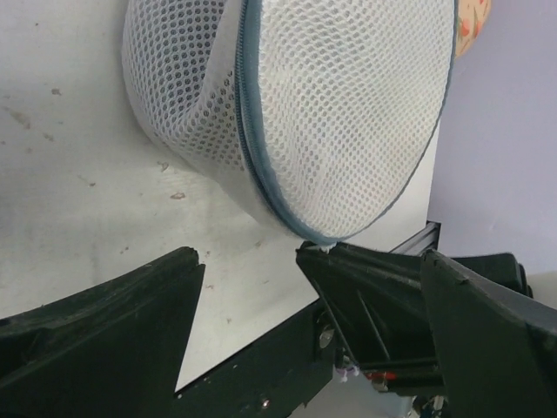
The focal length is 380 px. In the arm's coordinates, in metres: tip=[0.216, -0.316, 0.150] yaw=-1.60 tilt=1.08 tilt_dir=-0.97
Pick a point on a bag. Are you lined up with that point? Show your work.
Bag: at (286, 91)
Spot straight below the gripper: (120, 197)
Offset right in the picture: about 0.014 m
Offset up in the picture: about 0.062 m
Picture right, in the arm's axes = (cos(yaw), sin(yaw)) = (cos(-1.60), sin(-1.60)) = (-0.029, -1.000)
Picture up, in the arm's axes = (-sin(yaw), cos(yaw)) = (1.000, -0.029)
Move = offset right * picture right + offset up * picture up = 0.014 * (-0.029, -1.000) + 0.062 * (1.000, -0.029) = (0.062, -0.016) m
Target = tip + move = (0.216, -0.316) + (0.062, -0.016) = (0.278, -0.332) m
Length of the move = sqrt(0.062^2 + (-0.016)^2) = 0.064 m
Lined up (within 0.02 m)? 0.064 >= 0.02, so no
